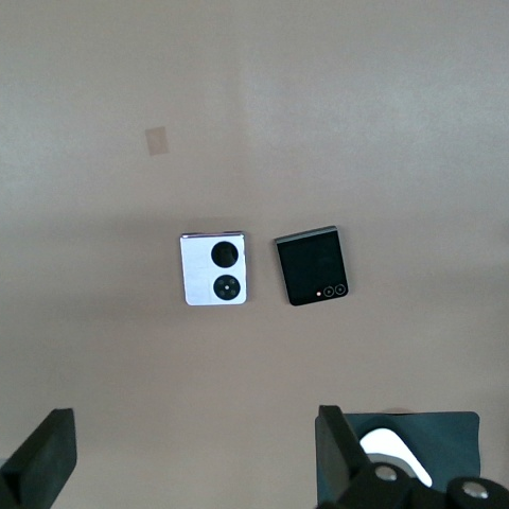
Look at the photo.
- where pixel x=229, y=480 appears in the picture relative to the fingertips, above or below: Below.
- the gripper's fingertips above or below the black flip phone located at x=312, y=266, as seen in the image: Below.
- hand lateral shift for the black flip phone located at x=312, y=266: Right: 4.3 in.
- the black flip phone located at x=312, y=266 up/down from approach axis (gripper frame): Up: 1.0 in.
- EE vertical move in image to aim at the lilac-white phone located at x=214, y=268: Up.
